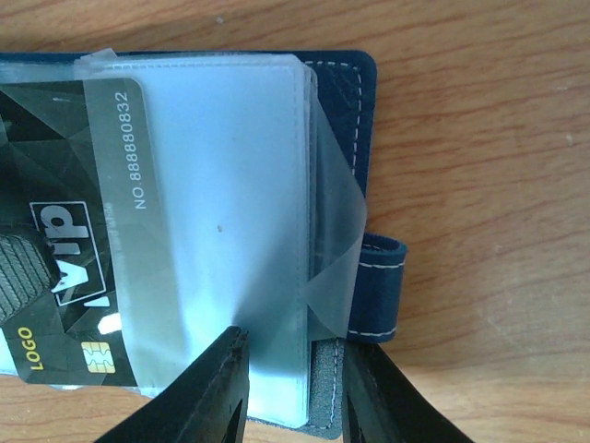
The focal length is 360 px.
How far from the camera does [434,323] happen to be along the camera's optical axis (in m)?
0.091

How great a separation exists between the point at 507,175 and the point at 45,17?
0.399 ft

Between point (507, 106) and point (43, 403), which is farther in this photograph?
point (43, 403)

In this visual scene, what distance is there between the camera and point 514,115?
75mm

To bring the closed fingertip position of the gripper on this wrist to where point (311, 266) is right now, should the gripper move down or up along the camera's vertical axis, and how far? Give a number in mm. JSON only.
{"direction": "up", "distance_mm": 22}

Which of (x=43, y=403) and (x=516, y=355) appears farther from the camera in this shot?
(x=43, y=403)

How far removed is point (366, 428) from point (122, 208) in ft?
0.240

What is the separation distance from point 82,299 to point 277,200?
0.063 meters

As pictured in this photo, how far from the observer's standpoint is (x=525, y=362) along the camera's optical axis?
0.288 ft

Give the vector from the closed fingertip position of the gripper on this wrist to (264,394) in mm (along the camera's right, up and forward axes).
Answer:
(-10, -14, 0)

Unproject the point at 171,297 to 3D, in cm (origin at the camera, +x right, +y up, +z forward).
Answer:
(-3.2, -2.0, 9.4)

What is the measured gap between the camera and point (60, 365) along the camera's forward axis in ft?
0.346

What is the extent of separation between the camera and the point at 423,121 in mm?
79

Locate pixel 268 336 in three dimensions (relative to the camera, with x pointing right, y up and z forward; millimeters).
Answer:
(-6, -29, 89)

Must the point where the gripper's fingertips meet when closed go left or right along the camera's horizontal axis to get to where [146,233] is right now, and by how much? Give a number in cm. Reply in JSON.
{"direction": "left", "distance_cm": 3.8}

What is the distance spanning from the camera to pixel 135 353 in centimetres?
10.2

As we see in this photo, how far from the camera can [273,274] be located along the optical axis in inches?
3.27

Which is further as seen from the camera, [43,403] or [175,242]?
[43,403]

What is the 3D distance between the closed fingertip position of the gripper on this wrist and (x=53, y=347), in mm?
72

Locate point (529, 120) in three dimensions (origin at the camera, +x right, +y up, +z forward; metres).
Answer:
(0.049, 0.021, 0.074)

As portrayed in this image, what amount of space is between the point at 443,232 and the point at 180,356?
0.077m

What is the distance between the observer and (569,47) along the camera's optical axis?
0.069m

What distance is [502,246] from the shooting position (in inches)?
3.23

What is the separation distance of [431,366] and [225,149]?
0.249ft

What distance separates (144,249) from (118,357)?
0.122ft
